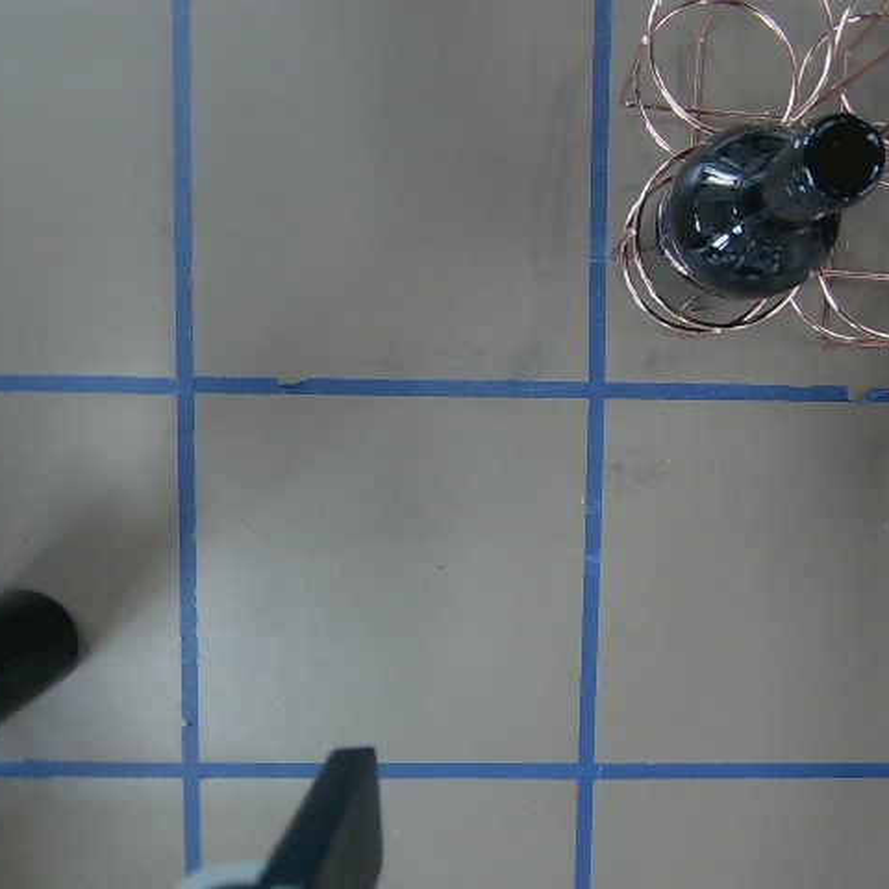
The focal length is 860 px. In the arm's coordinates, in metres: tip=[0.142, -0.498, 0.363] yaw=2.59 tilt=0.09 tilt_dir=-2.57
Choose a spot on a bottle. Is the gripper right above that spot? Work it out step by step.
Bottle: at (749, 212)
Where the gripper would land: (570, 522)
Error right in the image ≈ 0.065 m
Error up in the image ≈ 0.140 m
Image right, in the arm's axes = (cos(yaw), sin(yaw)) = (cos(2.59), sin(2.59)) = (-0.852, 0.524)
Image up, in the arm's axes = (-sin(yaw), cos(yaw)) = (-0.524, -0.852)
Move = error right × image right + error up × image up = 0.065 × (-0.852, 0.524) + 0.140 × (-0.524, -0.852) = (-0.129, -0.085) m
Target = tip + move = (0.142, -0.498) + (-0.129, -0.085) = (0.013, -0.583) m
Length of the move = √((-0.129)² + (-0.085)²) = 0.154 m
Lined up (within 0.02 m)? 0.154 ≥ 0.02, so no
